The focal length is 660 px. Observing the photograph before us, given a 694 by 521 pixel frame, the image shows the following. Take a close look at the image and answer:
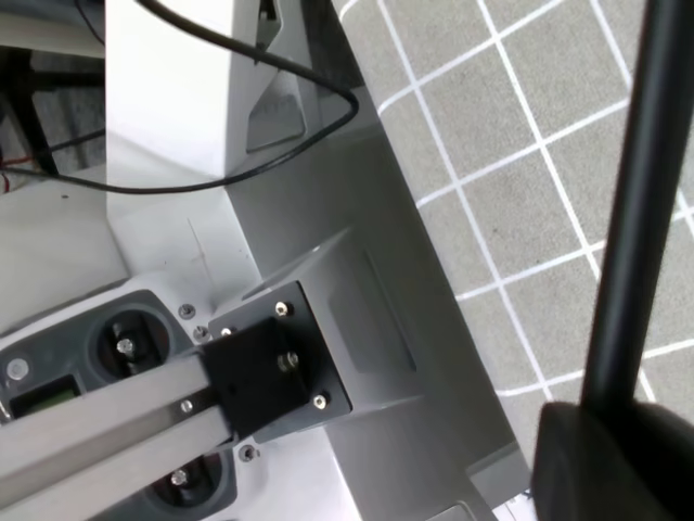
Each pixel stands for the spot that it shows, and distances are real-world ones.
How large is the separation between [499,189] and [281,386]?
14.3cm

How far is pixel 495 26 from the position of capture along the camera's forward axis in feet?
1.021

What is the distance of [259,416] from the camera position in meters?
0.303

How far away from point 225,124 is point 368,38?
0.088m

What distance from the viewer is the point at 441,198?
13.28 inches

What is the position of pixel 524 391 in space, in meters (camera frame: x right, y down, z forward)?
(0.095, 0.056, 0.333)

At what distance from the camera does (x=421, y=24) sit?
1.073ft

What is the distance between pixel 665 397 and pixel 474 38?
187mm

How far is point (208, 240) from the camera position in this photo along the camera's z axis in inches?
16.04

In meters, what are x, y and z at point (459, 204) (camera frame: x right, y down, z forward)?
(0.062, -0.038, 0.333)

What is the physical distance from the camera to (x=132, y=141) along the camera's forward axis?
1.282 ft

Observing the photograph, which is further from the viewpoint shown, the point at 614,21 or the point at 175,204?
the point at 175,204

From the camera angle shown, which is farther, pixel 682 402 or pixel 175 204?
pixel 175 204

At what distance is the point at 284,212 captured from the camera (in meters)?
0.405

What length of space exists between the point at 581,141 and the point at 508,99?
0.040 metres

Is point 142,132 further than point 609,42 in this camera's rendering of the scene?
Yes

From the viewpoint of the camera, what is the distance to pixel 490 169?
323 mm

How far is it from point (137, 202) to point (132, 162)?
0.029 meters

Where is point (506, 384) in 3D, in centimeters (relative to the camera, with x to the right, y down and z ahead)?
(8.7, 5.3, 33.7)

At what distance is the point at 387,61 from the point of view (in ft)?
1.114

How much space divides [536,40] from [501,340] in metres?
0.143
